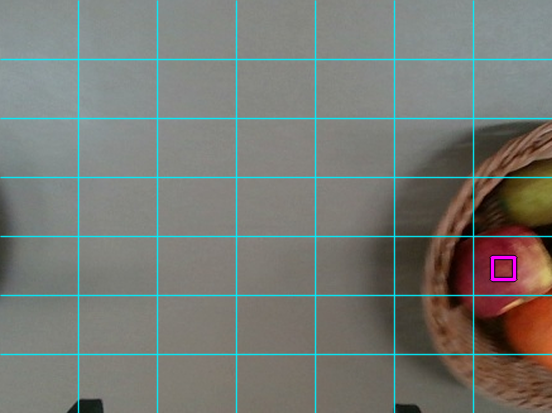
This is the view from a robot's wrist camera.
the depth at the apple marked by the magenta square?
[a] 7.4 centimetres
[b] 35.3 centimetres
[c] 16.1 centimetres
b
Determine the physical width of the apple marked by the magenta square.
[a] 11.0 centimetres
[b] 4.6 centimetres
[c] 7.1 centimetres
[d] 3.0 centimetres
c
